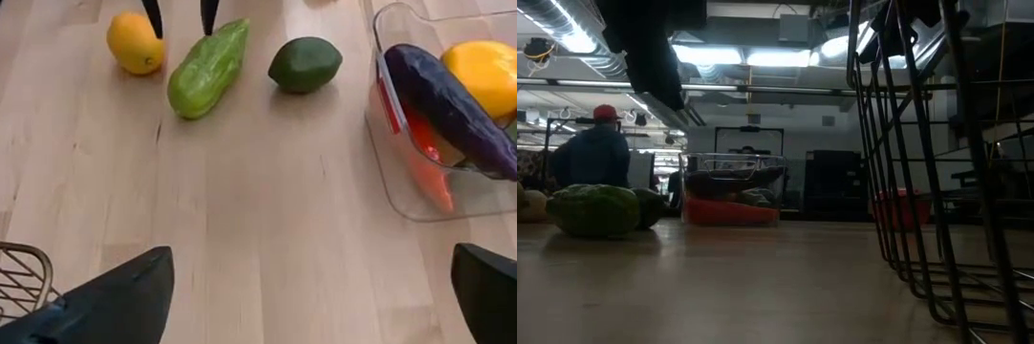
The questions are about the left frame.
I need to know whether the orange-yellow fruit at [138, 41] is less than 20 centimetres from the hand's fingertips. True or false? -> false
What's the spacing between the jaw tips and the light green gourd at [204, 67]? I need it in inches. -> 13.2 inches from the fingertips.
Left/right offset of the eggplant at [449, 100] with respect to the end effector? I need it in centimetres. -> It comes to 13.1 centimetres right.
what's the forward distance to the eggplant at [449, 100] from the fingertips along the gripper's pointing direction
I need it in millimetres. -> Around 226 millimetres to go.
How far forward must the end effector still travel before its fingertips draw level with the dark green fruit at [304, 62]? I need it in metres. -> 0.324 metres from the fingertips.
